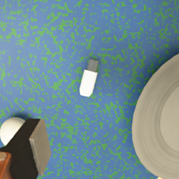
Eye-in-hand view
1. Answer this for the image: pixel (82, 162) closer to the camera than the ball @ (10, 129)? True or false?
False
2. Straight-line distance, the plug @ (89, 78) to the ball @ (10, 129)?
Roughly 12 cm
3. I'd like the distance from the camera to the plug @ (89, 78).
Roughly 32 cm
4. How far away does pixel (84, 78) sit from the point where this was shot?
Roughly 32 cm
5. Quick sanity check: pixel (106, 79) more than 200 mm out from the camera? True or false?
True
